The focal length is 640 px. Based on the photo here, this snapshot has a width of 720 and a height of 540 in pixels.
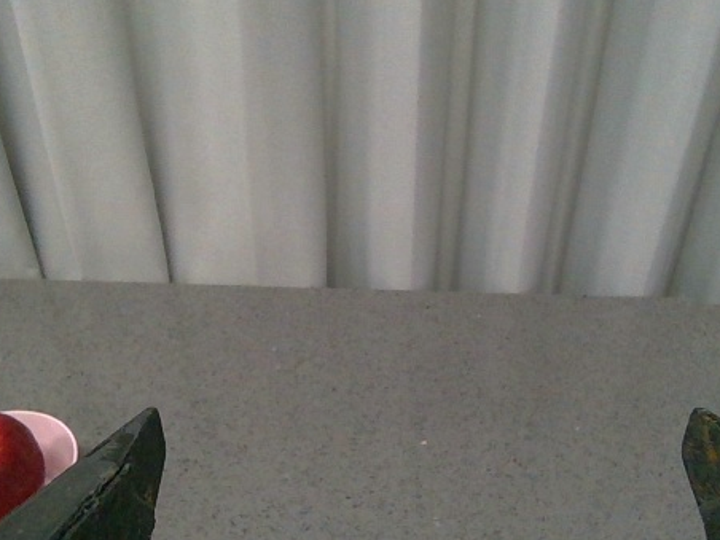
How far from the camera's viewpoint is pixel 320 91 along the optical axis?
61.2cm

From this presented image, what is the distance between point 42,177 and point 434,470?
48.9 centimetres

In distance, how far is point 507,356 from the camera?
592 millimetres

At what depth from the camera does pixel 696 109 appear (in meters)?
0.590

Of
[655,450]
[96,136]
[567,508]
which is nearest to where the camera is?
[567,508]

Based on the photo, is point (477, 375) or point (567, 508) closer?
point (567, 508)

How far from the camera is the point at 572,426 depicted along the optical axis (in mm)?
510

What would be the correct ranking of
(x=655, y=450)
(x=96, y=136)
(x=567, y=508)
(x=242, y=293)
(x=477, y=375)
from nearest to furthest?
(x=567, y=508), (x=655, y=450), (x=477, y=375), (x=96, y=136), (x=242, y=293)

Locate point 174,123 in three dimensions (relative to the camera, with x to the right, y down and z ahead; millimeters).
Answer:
(-181, -143, 620)

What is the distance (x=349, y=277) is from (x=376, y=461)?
0.287 meters

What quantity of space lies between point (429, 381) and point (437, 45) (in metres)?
0.306

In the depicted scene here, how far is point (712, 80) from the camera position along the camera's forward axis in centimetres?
58.1

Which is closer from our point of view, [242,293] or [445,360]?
[445,360]

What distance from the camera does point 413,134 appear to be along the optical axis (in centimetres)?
61.5

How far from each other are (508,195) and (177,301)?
36.5 centimetres

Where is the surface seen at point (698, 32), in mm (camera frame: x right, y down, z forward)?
(297, -209, 557)

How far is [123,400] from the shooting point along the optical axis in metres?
0.535

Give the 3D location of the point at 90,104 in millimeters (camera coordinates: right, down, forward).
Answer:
(-250, -153, 587)

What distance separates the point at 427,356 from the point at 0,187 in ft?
1.527

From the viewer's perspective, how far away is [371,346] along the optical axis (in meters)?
0.602

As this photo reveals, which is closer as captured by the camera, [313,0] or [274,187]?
[313,0]

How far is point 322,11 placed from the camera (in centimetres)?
58.0

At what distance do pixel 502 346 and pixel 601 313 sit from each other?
0.130 m
